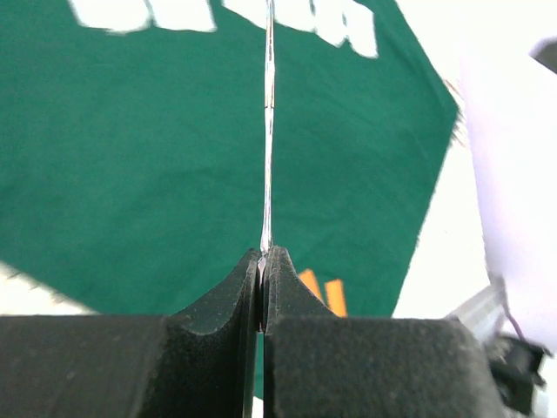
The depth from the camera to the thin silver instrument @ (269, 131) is 36 centimeters.
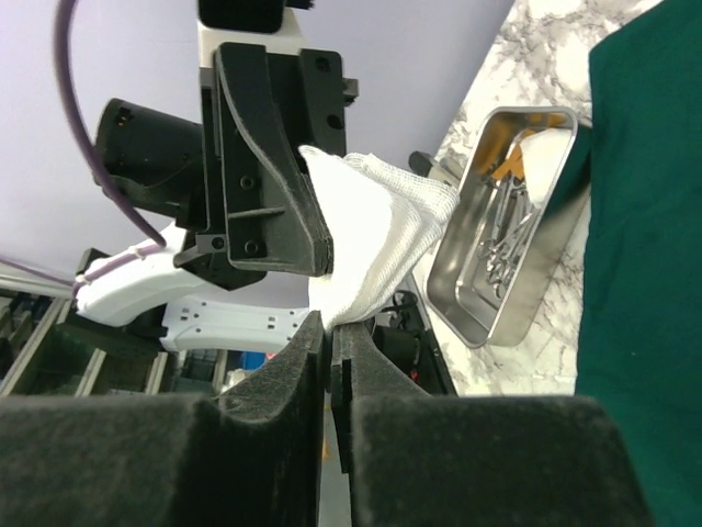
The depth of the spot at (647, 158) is 33 centimeters.
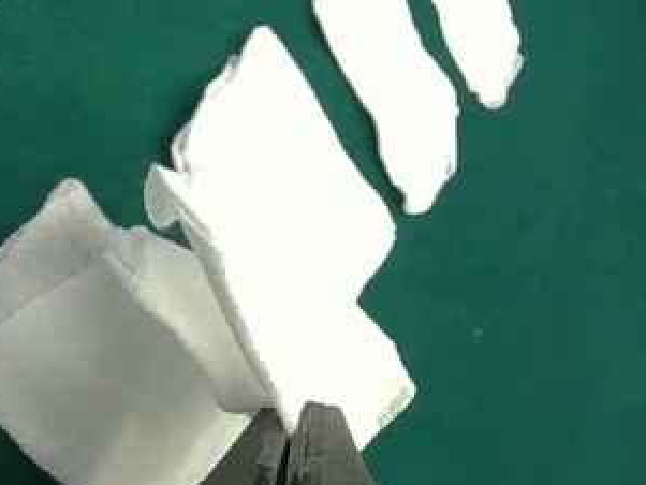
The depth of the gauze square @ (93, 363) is 16 centimeters.
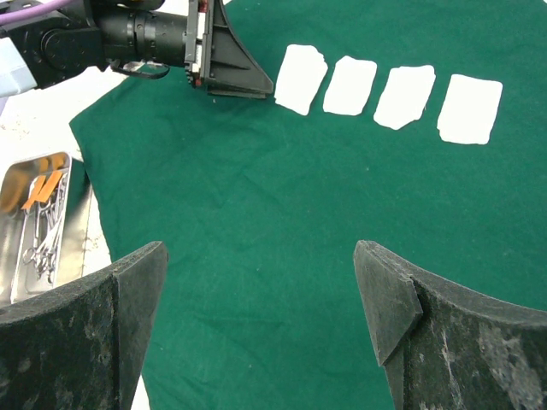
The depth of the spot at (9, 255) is 53 centimeters.
